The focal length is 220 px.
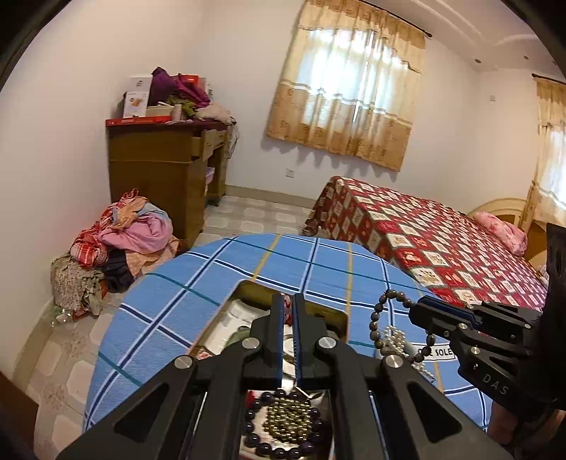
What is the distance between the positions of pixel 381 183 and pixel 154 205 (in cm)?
224.4

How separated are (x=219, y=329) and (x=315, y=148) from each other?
214.9cm

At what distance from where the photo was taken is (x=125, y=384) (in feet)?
0.454

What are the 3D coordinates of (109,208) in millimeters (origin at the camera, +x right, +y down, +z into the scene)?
(-949, -190, 883)

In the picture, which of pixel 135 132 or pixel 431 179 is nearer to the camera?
pixel 135 132

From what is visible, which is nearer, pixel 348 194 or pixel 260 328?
pixel 260 328

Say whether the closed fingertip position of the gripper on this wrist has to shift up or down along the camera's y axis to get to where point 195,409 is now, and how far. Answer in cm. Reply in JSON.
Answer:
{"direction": "down", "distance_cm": 2.1}

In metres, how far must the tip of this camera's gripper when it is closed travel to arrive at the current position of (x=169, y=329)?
0.174

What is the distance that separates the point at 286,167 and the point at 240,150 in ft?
1.667

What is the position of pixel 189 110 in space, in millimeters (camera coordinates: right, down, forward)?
(-625, -867, 1123)

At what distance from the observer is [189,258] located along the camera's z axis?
1.106ft

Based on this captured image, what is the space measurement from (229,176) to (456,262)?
2140mm

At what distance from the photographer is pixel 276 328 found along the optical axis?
8.8cm

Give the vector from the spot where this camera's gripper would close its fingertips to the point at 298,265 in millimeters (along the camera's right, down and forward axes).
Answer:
(23, 4, 256)

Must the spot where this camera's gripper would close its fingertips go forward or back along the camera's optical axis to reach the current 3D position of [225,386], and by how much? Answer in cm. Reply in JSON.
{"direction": "back", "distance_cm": 7.6}

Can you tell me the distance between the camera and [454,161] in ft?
6.506

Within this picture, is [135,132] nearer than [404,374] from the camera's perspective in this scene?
No

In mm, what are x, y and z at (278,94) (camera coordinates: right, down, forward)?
(-62, -1412, 1702)

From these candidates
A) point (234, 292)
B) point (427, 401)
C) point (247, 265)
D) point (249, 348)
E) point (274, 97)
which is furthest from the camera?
point (274, 97)

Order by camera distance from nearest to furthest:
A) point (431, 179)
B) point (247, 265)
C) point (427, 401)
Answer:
point (427, 401)
point (247, 265)
point (431, 179)

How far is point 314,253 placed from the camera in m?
0.429

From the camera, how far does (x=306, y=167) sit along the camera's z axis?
2169 millimetres

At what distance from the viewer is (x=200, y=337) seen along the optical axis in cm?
18.5

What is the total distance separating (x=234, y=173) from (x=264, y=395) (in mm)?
2244

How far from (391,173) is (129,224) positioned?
246.5 cm

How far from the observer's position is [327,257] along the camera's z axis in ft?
1.398

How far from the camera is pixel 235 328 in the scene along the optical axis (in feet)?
0.828
